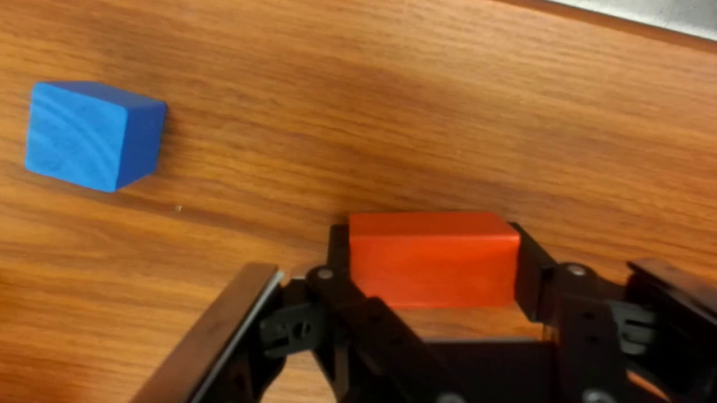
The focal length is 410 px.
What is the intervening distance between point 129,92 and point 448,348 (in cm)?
14.3

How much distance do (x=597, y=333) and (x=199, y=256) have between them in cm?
14.6

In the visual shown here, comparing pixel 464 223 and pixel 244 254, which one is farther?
pixel 244 254

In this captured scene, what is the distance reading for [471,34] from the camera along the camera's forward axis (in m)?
0.15

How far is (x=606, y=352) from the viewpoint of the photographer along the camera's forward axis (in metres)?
0.08

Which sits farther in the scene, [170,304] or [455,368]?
[170,304]

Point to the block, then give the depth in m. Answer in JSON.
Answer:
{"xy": [434, 271], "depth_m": 0.144}

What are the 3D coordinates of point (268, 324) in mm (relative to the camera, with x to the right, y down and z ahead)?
(-24, 32, 108)

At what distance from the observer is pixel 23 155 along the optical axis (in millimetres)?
163

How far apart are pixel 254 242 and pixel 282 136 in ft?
0.15

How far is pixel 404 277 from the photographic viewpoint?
0.473 ft

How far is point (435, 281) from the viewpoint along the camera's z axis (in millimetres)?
145

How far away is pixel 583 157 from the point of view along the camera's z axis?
0.529 feet

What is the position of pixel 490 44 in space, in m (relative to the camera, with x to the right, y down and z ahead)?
(0.048, -0.058, 0.151)

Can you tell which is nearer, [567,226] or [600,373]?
[600,373]

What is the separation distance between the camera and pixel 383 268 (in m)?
0.14

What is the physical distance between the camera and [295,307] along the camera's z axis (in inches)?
4.45

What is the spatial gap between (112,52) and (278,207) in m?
0.08
